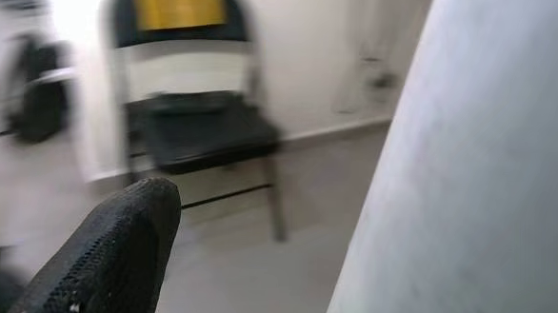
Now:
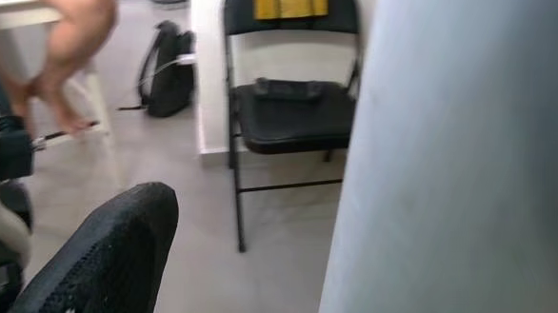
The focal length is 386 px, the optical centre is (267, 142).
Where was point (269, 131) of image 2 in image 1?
[177, 150]
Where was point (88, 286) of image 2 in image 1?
on the gripper
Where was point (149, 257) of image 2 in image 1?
on the gripper
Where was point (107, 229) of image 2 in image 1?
on the gripper
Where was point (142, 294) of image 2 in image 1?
on the gripper
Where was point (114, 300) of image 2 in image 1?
on the gripper
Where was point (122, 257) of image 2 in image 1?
on the gripper
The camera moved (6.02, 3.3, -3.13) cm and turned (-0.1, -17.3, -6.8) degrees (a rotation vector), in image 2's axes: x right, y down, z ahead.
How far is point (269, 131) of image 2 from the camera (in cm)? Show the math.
Match in image 1: (177, 150)
Lens distortion: small
Without the rotation = (177, 150) rotated by (0.1, 17.3, 6.8) degrees = (295, 146)
Shift in x = 295 − 269 = 26 px
Pixels from centre = 295 − 267 = 28 px
Depth = (focal length × move right − pixels from centre × move ahead) ÷ shift = (386 × 6.02 − 28 × (-3.13)) ÷ 26 = (2323.72 − (-87.64)) ÷ 26 = 2411.36 ÷ 26 = 92.7 cm
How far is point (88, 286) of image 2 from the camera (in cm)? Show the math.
Match in image 1: it moves with the camera, so can't triangulate
Depth by eye ≈ 6.4 cm
